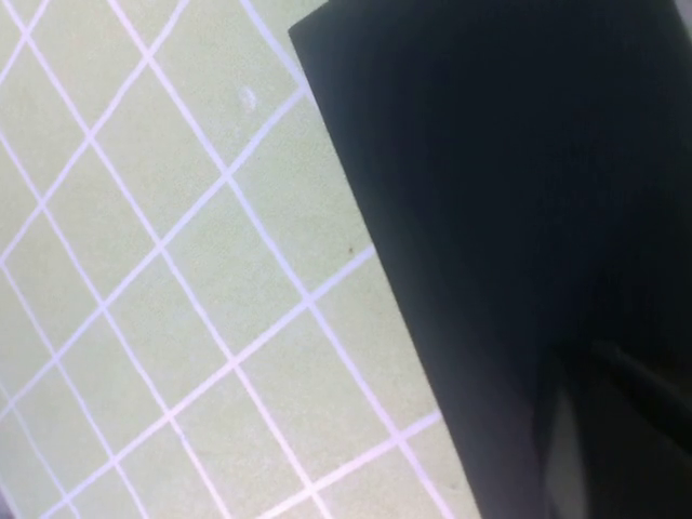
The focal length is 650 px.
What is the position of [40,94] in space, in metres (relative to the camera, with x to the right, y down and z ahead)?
(-0.110, -0.065, 0.240)

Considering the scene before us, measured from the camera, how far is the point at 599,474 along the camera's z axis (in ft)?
0.25

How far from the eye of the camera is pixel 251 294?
0.690 ft

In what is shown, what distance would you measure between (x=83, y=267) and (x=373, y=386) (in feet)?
0.40

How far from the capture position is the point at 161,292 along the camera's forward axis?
22.9 cm

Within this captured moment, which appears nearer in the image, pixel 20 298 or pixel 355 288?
pixel 355 288

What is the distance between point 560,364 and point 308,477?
122 mm

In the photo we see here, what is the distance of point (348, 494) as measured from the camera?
0.21m

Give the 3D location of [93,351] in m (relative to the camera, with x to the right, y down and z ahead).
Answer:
(-0.095, 0.030, 0.252)

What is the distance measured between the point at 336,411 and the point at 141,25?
13.9cm

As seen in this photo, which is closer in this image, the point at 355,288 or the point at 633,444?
the point at 633,444

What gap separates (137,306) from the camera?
236mm

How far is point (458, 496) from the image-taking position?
189 millimetres

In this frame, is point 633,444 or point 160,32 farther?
point 160,32

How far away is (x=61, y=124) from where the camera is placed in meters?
0.24

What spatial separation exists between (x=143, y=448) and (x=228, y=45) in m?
0.15

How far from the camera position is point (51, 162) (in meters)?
0.24

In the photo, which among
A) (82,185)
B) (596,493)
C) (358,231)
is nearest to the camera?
(596,493)

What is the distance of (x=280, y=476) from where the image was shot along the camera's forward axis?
21.8cm

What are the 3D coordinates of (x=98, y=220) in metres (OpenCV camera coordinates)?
(-0.088, -0.019, 0.237)

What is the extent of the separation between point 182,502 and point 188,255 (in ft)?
0.30

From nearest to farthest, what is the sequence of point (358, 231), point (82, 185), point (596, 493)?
point (596, 493)
point (358, 231)
point (82, 185)

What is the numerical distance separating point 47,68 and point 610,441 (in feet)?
0.75
